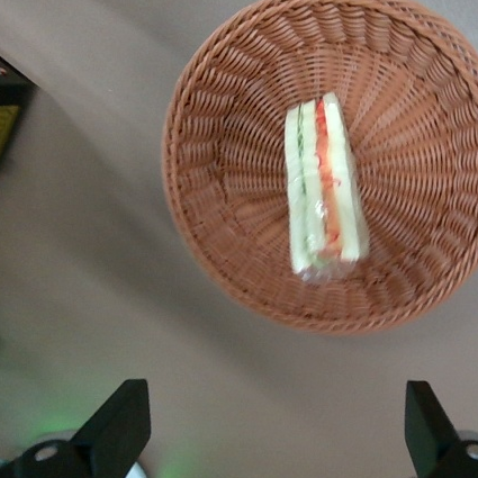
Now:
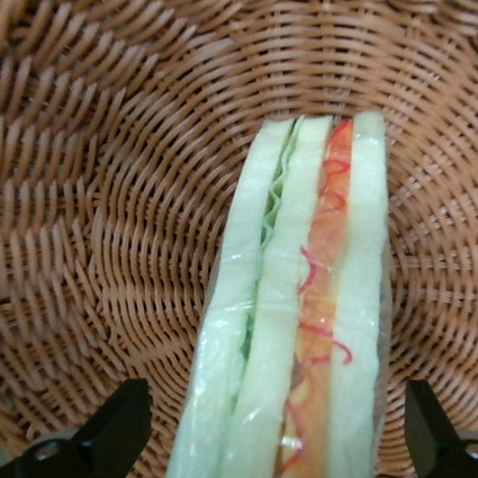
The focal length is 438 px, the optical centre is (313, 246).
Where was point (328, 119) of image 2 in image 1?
[313, 101]
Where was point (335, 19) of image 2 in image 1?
[304, 56]
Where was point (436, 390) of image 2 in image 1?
[403, 211]
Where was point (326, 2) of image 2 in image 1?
[298, 50]
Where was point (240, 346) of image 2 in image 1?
[302, 191]
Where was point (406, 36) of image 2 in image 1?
[336, 53]
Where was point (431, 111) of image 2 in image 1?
[357, 82]
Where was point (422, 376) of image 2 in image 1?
[394, 206]
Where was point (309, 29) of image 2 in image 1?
[294, 63]
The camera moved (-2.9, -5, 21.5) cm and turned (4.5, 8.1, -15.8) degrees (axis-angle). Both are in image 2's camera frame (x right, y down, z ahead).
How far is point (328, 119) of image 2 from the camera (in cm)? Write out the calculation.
Same point in image 1: (313, 101)
Lens distortion: small
Corrected for the turn = (313, 101) rotated by (-4.5, -8.1, 15.8) degrees = (286, 134)
Shift in x = 286 - 328 = -42 px
Pixels from centre = 286 - 313 = -27 px
Depth = (focal length * move right - pixels from centre * move ahead) / shift = (438 * (-2.9) - (-27) * 21.5) / (-42) = (-1270.2 - (-580.5)) / (-42) = -689.7 / (-42) = 16.4 cm
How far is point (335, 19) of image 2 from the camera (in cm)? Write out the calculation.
Same point in image 1: (304, 56)
Lens distortion: small
Corrected for the turn = (304, 56) rotated by (-4.5, -8.1, 15.8) degrees = (290, 91)
Shift in y = 91 - 19 = 72 px
Pixels from centre = 91 - 246 = -155 px
Depth = (focal length * move down - pixels from centre * move ahead) / shift = (438 * (-5) - (-155) * 21.5) / 72 = (-2190 - (-3332.5)) / 72 = 1142.5 / 72 = 15.9 cm
